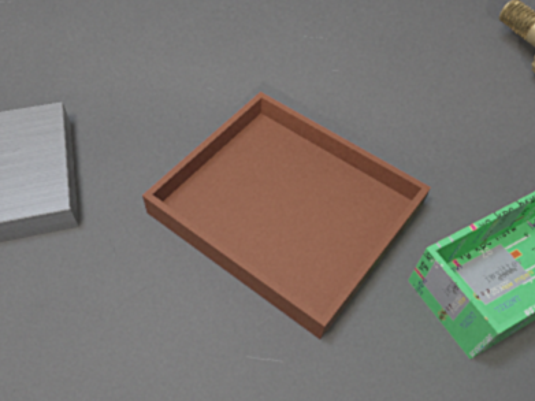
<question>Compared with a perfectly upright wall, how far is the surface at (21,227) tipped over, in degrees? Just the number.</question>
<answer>0</answer>
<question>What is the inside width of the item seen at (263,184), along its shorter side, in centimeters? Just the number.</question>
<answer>8.7</answer>
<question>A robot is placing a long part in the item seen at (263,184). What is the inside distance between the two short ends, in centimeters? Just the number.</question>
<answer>10.1</answer>
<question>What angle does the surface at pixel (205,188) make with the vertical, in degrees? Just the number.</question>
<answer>90</answer>
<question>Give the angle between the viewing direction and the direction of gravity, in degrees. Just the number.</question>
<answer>36</answer>
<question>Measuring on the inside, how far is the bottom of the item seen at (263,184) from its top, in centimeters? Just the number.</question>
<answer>1.2</answer>
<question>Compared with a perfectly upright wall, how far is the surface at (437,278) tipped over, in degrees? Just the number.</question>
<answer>0</answer>
